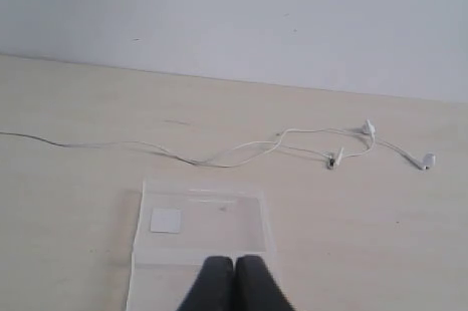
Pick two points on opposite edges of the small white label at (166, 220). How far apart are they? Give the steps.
Actual span ≈ 2.6 cm
Endpoints: (151, 220), (181, 220)
Span in the image = 181 - 151 = 30 px
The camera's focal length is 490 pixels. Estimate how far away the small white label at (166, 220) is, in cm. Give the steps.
Depth = focal length · actual span / span in the image = 490 · 2.6 / 30 = 42.5 cm
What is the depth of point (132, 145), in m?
0.524
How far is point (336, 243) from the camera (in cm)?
43.3
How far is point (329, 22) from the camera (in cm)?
65.0
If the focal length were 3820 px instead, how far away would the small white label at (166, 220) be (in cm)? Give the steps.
Depth = focal length · actual span / span in the image = 3820 · 2.6 / 30 = 331.1 cm
